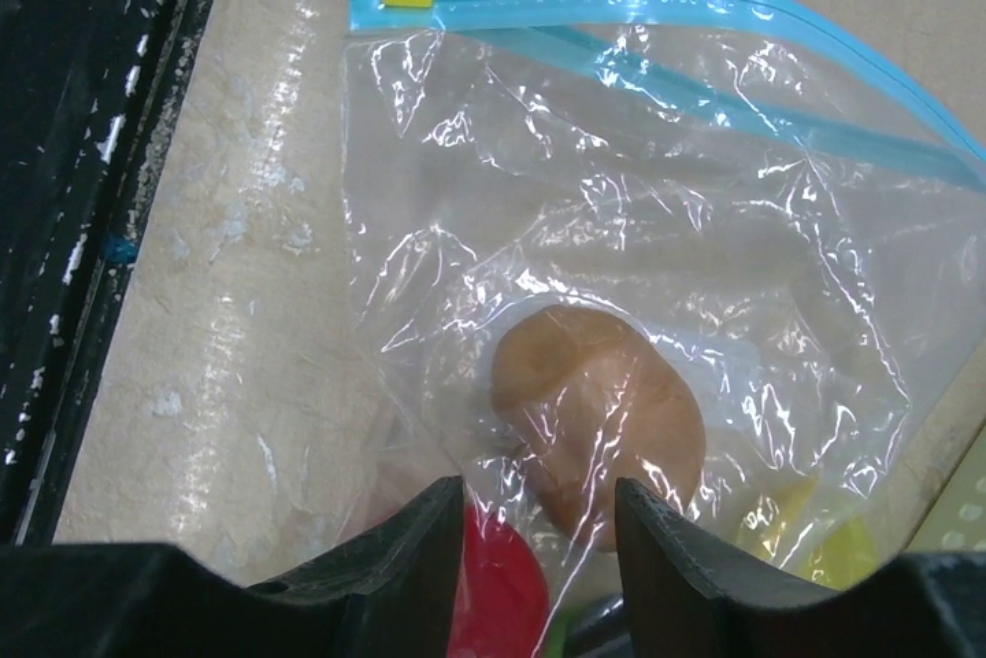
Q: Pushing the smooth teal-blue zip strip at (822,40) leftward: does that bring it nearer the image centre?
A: yes
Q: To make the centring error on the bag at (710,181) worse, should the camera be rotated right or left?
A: left
